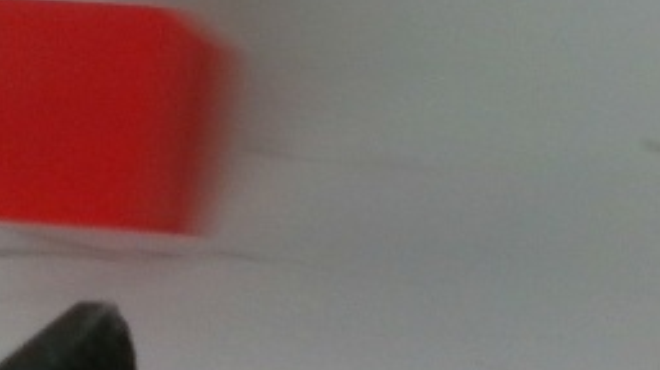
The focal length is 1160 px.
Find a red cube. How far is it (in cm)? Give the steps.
Location: (78, 119)
Opposite edges: (67, 225), (87, 3)
Size in the image = sqrt((87 - 67)**2 + (225 - 3)**2) = 223 px
Actual size ~ 4.6 cm
Distance from the camera = focal length * actual size / size in the image = 1160 * 4.6 / 223 = 23.9 cm
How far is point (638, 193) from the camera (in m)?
0.294
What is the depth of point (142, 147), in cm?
24.0
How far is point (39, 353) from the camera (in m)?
0.104
